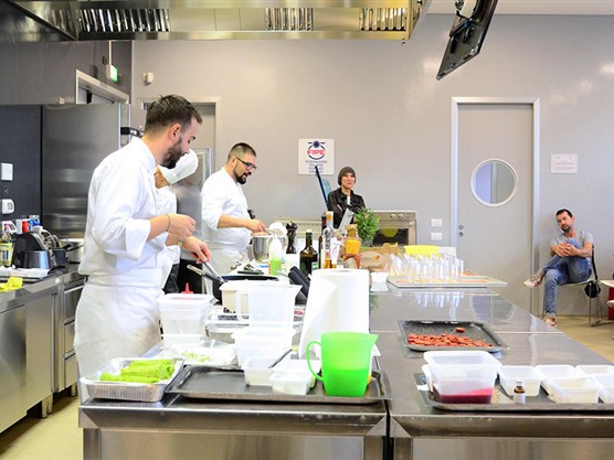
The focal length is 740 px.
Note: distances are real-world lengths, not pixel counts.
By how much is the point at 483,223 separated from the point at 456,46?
5187 millimetres

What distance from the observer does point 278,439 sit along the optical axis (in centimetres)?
166

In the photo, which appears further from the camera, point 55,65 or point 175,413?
point 55,65

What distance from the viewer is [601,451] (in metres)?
1.64

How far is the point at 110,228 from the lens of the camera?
101 inches

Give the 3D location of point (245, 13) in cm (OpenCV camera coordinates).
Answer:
(-41, -145, 493)

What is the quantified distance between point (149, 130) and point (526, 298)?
22.3ft

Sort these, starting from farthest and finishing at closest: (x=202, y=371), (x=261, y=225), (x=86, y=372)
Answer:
(x=261, y=225)
(x=86, y=372)
(x=202, y=371)

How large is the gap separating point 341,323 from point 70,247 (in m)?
3.72

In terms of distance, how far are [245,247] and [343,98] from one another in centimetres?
349

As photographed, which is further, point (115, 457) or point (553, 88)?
point (553, 88)

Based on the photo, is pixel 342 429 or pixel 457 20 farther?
pixel 457 20

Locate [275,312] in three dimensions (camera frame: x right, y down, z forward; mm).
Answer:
(-96, 251, 2231)

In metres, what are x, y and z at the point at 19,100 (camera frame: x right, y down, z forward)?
(-2.07, -0.93, 5.24)

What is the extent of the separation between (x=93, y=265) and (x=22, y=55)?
10.1ft

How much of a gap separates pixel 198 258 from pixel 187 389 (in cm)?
120

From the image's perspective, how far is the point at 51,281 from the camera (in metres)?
4.32

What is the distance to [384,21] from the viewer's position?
193 inches

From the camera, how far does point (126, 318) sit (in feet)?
9.24

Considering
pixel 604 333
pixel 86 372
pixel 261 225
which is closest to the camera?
pixel 86 372

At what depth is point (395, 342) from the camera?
243 centimetres

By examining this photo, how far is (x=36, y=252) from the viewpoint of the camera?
175 inches

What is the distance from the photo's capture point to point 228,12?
16.1 feet
